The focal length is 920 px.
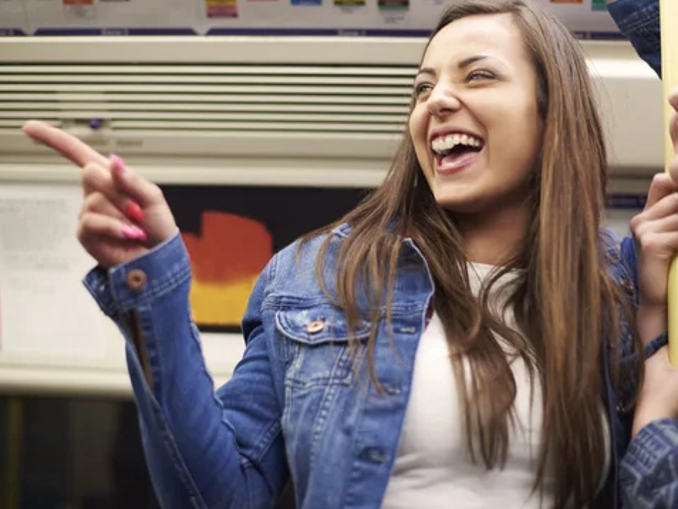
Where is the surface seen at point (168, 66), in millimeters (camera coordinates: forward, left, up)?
(1975, 366, 405)

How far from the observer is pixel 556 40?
1.35 metres

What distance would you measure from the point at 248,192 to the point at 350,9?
479 mm

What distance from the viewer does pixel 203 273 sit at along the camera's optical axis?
7.01 feet

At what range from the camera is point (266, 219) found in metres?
2.12

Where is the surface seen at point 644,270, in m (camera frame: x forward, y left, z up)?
(1.31, -0.44, -0.02)

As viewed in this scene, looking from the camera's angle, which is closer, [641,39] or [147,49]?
[641,39]

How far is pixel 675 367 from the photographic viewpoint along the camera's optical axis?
47.4 inches

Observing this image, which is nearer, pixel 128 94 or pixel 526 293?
pixel 526 293

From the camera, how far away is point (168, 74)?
198cm

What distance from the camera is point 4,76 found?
2.04 metres

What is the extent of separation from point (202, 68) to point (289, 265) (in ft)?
2.61

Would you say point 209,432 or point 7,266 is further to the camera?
point 7,266

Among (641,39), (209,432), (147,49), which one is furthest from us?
(147,49)

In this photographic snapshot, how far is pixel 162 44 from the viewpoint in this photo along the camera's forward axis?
6.39 feet

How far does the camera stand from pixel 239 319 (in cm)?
212

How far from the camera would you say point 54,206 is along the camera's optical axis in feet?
7.04

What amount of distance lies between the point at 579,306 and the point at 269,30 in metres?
1.02

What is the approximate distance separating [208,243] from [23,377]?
52 centimetres

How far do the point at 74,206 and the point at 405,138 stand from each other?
39.4 inches

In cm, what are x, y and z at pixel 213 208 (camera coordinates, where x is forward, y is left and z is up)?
(213, 29, 11)

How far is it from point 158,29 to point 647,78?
1.04 m

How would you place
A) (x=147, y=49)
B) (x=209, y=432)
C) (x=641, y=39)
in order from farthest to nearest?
(x=147, y=49), (x=641, y=39), (x=209, y=432)
